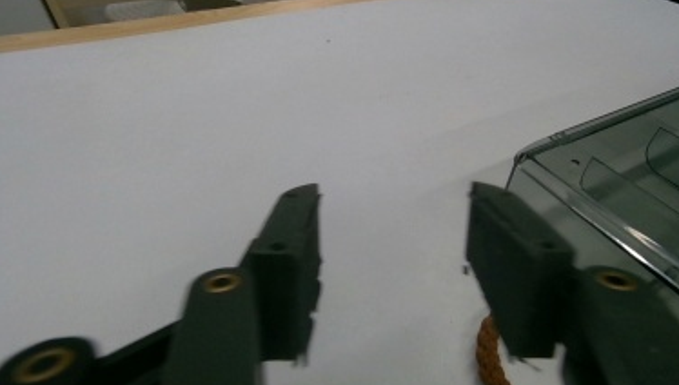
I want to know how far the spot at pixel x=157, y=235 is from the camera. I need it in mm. Depth: 187 mm.
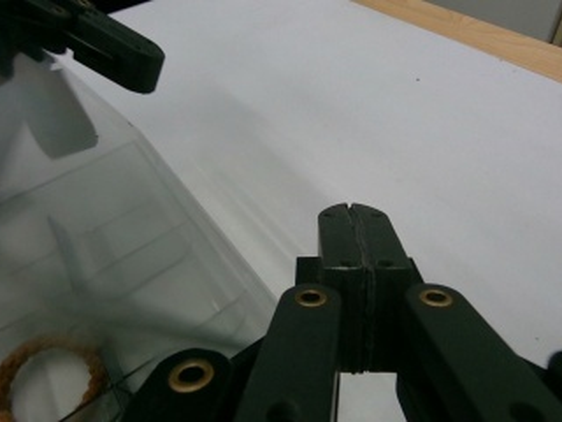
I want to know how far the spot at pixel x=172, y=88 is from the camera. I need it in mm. Depth: 358 mm.
